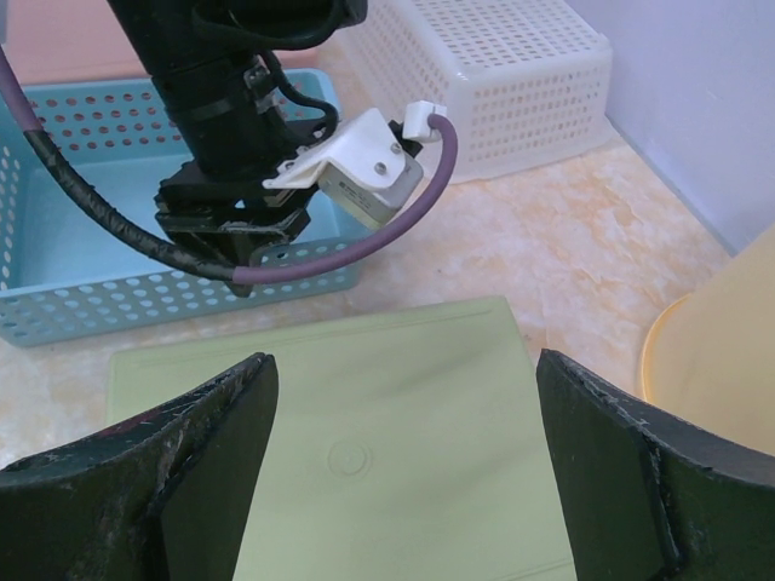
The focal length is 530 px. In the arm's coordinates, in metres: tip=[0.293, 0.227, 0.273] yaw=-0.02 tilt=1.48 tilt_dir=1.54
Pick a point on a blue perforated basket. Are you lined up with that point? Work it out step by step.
Blue perforated basket: at (29, 271)
Where the gripper would land if it went straight down: (360, 510)
Offset right in the image ≈ -0.281 m
Offset up in the image ≈ 0.192 m
Image right, in the arm's axes = (cos(yaw), sin(yaw)) = (cos(-0.02), sin(-0.02)) = (1.000, -0.020)
Image up, in the arm's axes = (-sin(yaw), cos(yaw)) = (0.020, 1.000)
Move = offset right · image right + offset up · image up = -0.281 · (1.000, -0.020) + 0.192 · (0.020, 1.000) = (-0.277, 0.198) m
Target = tip + move = (0.293, 0.227) + (-0.277, 0.198) = (0.016, 0.425) m
Length of the move = √((-0.277)² + 0.198²) = 0.340 m
Lined up (within 0.02 m)? 0.340 ≥ 0.02, so no
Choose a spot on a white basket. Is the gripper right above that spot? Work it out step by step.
White basket: at (504, 59)
Where the gripper would land if it went straight down: (360, 510)
Offset right in the image ≈ 0.110 m
Offset up in the image ≈ 0.415 m
Image right, in the arm's axes = (cos(yaw), sin(yaw)) = (cos(-0.02), sin(-0.02)) = (1.000, -0.020)
Image up, in the arm's axes = (-sin(yaw), cos(yaw)) = (0.020, 1.000)
Move = offset right · image right + offset up · image up = 0.110 · (1.000, -0.020) + 0.415 · (0.020, 1.000) = (0.118, 0.413) m
Target = tip + move = (0.293, 0.227) + (0.118, 0.413) = (0.411, 0.640) m
Length of the move = √(0.118² + 0.413²) = 0.430 m
Lined up (within 0.02 m)? 0.430 ≥ 0.02, so no
